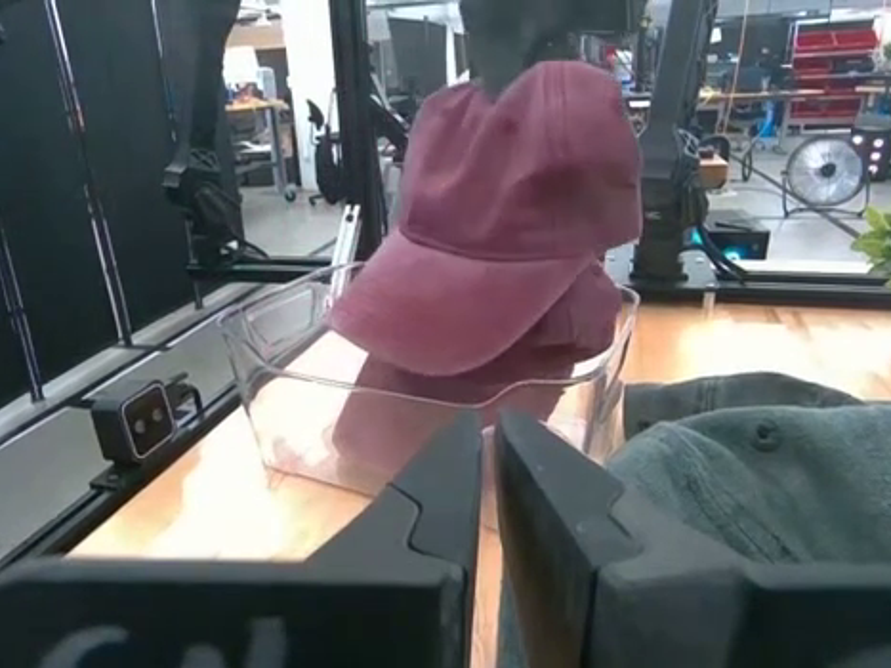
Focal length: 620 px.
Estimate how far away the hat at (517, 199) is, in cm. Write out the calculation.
Real size ~ 18.6 cm
Endpoints: (439, 375), (578, 63)
Apparent size = sqrt((578 - 439)**2 + (375 - 63)**2) = 342 px
Distance = focal length * real size / apparent size = 620 * 18.6 / 342 = 33.7 cm
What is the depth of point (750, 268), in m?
0.756
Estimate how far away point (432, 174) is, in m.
0.363
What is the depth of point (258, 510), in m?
0.403
